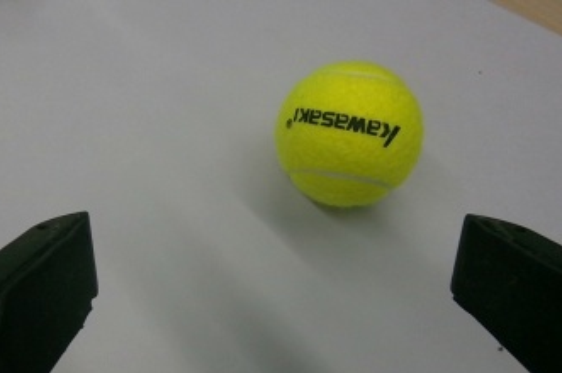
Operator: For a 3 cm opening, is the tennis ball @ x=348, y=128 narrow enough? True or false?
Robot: False.
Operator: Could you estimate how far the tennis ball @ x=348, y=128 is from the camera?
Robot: 0.144 m.
